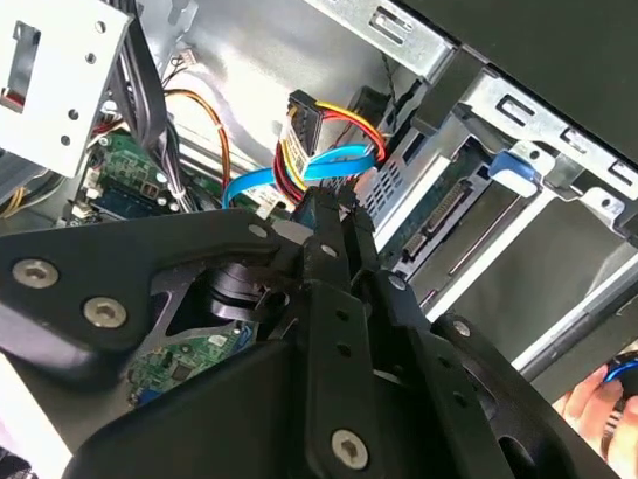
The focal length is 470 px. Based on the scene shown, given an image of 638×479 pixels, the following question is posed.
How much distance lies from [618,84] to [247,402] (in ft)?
0.447

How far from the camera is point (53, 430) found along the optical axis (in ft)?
0.193

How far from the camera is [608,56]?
0.132 m

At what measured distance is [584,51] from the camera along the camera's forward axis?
0.131 meters

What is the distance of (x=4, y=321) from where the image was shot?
0.061 meters

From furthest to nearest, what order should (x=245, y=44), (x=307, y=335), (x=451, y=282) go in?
(x=245, y=44) → (x=451, y=282) → (x=307, y=335)

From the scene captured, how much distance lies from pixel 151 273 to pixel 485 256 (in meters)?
0.145

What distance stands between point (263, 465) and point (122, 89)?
177 mm

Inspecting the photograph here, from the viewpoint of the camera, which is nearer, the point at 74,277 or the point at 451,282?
the point at 74,277

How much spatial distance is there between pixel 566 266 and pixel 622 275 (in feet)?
0.148

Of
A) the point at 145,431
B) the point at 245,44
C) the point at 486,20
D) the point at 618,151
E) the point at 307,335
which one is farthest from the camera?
the point at 245,44

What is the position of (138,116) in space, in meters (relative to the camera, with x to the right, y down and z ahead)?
(-0.078, -0.053, 0.197)

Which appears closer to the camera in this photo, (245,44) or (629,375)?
(245,44)

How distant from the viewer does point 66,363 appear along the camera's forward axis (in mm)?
63

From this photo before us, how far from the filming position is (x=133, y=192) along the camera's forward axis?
32.1 centimetres

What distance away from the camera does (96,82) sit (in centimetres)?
14.4

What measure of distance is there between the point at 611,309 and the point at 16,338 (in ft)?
0.644

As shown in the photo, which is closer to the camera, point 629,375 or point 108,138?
point 108,138

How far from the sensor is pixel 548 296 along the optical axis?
0.751 feet

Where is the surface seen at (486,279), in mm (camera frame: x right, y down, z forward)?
(101, 25, 284)

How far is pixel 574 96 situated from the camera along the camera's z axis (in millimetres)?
137

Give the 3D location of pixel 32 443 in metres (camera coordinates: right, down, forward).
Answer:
(-0.040, 0.028, 0.061)

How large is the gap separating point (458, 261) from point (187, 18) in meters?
0.174
